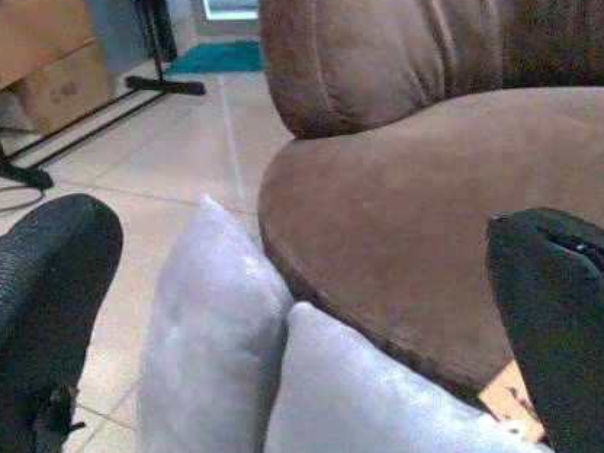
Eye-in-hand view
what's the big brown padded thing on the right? a sofa or armchair
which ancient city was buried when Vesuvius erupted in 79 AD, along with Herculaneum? Pompeii
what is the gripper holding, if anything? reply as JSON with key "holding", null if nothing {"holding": null}
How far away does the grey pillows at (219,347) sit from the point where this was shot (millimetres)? 536 millimetres
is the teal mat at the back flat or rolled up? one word flat
